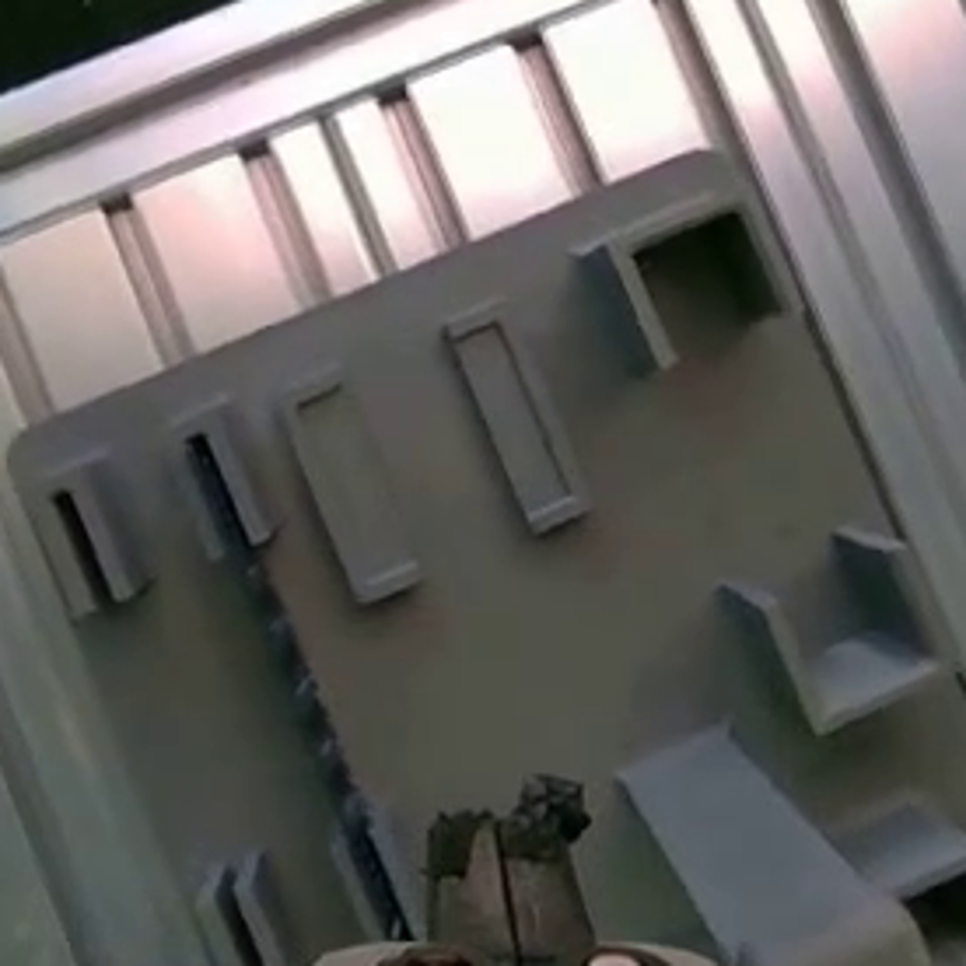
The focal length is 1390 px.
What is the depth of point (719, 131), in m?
0.376
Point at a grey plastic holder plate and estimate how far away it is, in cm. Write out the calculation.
Position in the image: (551, 488)
Edges: (180, 866), (908, 576)
Size in the image = √((908 - 180)² + (866 - 576)²) = 784 px
Real size ≈ 19.7 cm
Depth = focal length · real size / size in the image = 1390 · 19.7 / 784 = 34.9 cm
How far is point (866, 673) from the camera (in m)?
0.335
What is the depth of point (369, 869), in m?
0.348
